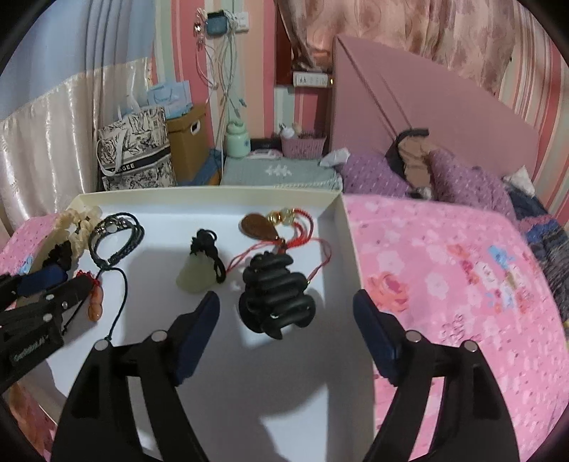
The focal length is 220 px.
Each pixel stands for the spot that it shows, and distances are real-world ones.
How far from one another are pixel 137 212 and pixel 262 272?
0.181 m

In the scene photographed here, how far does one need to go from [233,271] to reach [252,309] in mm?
59

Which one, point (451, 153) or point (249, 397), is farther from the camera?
point (451, 153)

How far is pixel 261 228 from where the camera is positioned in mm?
190

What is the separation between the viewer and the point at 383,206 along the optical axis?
223 mm

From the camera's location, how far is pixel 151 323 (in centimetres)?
13.1

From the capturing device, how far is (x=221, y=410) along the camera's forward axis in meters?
0.097

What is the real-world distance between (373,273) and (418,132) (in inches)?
36.82

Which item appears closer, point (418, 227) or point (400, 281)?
point (400, 281)

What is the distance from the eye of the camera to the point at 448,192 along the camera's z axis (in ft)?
1.904

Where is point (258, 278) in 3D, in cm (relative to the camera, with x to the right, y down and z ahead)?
(-1.4, 2.4, 11.5)

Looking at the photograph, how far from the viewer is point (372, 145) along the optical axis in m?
0.839

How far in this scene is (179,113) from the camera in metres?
0.634

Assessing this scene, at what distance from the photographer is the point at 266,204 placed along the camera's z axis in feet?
0.657

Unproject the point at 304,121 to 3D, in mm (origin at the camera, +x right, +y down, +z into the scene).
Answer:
(89, -513, 911)

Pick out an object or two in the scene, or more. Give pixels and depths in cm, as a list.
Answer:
- pink bedspread (445, 270): 15.8 cm

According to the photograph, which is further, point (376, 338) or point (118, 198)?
point (118, 198)

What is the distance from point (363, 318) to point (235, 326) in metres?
0.087
